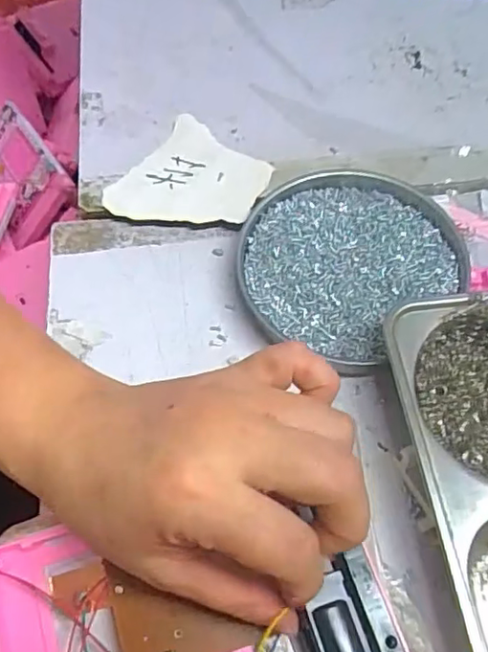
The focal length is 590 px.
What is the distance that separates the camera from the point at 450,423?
0.295m

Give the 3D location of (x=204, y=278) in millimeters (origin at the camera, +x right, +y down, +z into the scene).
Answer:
(-25, -30, 382)

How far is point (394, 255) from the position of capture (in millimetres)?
377

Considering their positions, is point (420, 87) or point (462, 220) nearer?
point (462, 220)

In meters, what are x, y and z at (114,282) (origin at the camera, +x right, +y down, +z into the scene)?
(-0.082, -0.027, 0.380)

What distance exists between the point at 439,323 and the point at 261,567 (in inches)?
7.26

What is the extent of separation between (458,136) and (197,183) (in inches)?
7.43

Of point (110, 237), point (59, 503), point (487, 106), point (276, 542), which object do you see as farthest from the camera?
point (487, 106)

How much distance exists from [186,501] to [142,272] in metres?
0.224

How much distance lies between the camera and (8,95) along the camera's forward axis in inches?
33.42

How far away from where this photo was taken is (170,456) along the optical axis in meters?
0.191

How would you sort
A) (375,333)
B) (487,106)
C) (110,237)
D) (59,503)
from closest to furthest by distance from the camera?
(59,503), (375,333), (110,237), (487,106)

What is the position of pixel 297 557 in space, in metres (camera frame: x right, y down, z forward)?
(0.017, 0.076, 0.188)

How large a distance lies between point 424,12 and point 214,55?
177mm

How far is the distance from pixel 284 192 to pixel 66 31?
2.115 ft

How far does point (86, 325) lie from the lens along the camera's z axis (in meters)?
0.365

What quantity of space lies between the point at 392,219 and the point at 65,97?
63.4cm

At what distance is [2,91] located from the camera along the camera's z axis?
0.834 m

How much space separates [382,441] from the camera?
0.328m

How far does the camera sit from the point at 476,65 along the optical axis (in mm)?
465

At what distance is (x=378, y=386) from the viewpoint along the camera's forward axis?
13.59 inches

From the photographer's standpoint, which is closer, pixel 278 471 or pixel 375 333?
pixel 278 471

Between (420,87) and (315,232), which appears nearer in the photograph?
(315,232)
